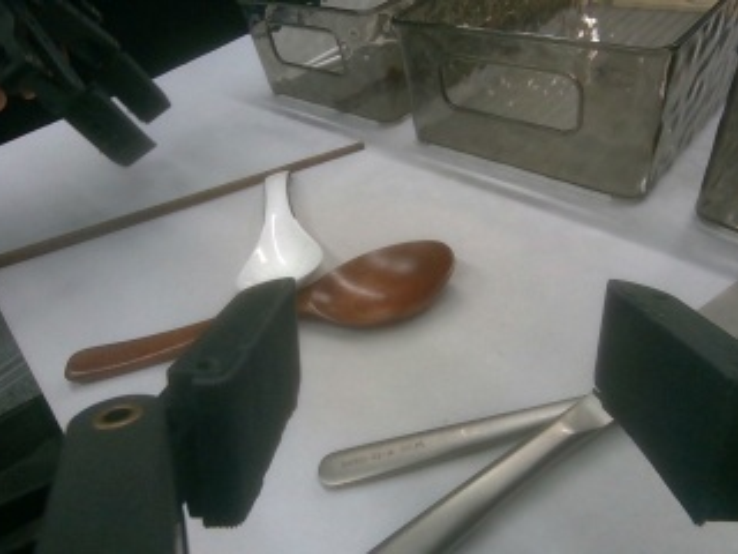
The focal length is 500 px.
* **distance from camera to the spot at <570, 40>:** 21.0 centimeters
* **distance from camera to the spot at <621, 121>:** 21.8 centimeters
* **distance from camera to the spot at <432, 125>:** 30.7 centimeters
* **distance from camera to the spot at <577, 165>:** 24.9 centimeters
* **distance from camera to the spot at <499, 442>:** 16.9 centimeters
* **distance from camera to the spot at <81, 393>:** 23.4 centimeters
